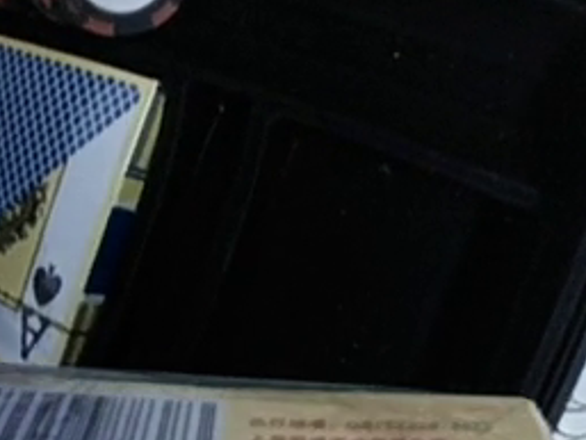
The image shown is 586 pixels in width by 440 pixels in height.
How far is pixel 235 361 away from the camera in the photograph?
0.194m

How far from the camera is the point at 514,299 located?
0.166 m

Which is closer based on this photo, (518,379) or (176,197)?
(518,379)

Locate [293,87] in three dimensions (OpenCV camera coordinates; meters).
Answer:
(0.000, -0.032, 0.189)

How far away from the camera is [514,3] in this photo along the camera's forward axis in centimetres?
17.2

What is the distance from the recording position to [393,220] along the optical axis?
186mm

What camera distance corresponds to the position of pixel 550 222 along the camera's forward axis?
161 mm

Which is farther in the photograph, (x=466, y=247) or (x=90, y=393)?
(x=466, y=247)

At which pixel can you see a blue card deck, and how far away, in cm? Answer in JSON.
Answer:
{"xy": [30, 194], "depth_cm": 20.3}

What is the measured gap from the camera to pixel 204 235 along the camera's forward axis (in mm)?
197

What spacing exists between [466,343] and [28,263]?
11.6cm

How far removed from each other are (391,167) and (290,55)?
0.138 feet

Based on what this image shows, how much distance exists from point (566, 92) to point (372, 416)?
0.125m

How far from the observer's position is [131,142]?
0.637ft

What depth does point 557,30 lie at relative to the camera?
0.170 metres

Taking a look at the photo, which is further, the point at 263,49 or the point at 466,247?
the point at 263,49

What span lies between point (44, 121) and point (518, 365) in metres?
0.136

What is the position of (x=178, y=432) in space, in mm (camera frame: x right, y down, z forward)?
(-10, 19, 67)
